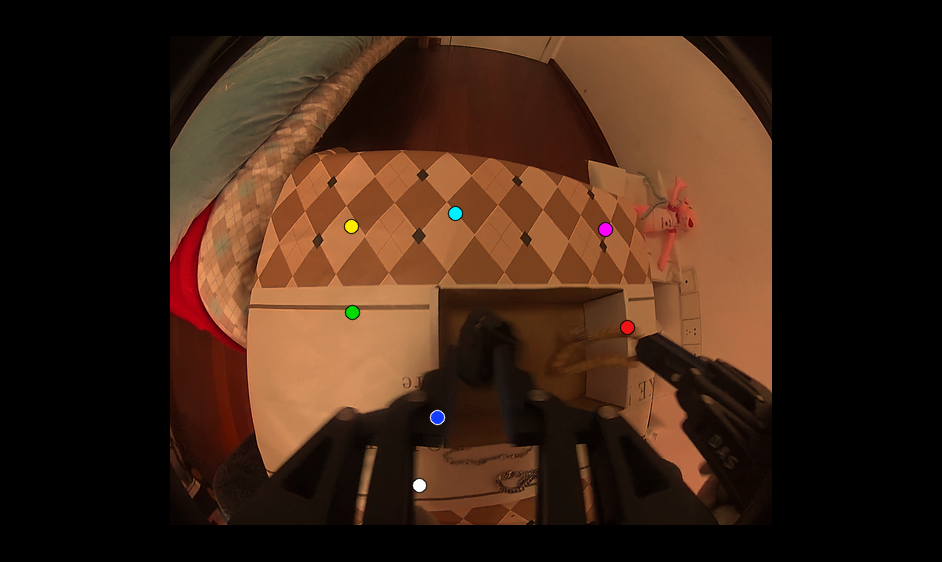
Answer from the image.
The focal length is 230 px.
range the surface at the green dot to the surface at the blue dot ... 7.0 inches
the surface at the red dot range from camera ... 7.2 inches
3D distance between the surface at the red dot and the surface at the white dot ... 10.9 inches
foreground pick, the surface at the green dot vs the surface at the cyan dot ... The surface at the green dot
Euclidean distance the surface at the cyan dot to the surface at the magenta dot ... 8.5 inches
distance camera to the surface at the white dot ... 7.3 inches
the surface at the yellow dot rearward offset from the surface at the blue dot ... 6.1 inches
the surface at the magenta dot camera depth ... 11.4 inches
